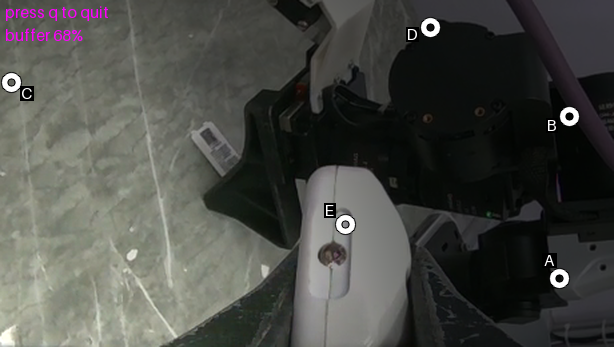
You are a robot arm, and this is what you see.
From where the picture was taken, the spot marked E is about 4.2 in away.
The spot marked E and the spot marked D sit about 6.7 in from each other.
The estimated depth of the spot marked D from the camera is 9.9 in.
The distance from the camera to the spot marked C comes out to 13.4 in.
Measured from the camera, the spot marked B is 10.8 in away.
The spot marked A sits 17.9 in from the camera.
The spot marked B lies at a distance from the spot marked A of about 9.1 in.
